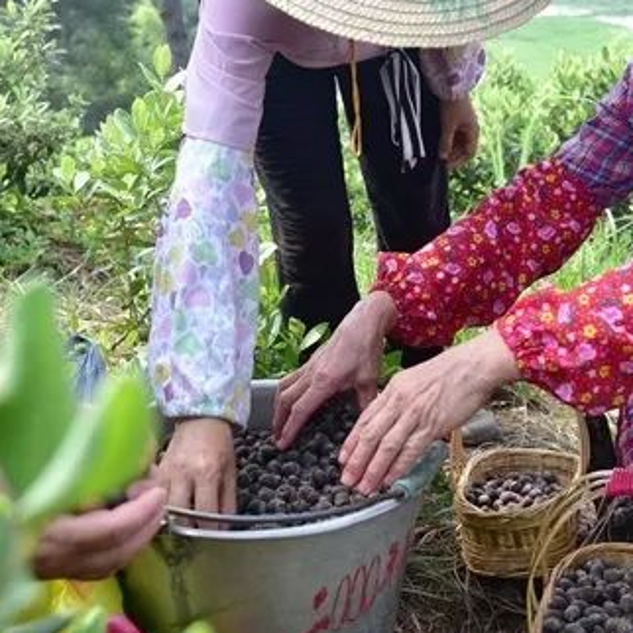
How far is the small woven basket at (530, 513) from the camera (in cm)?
217.0
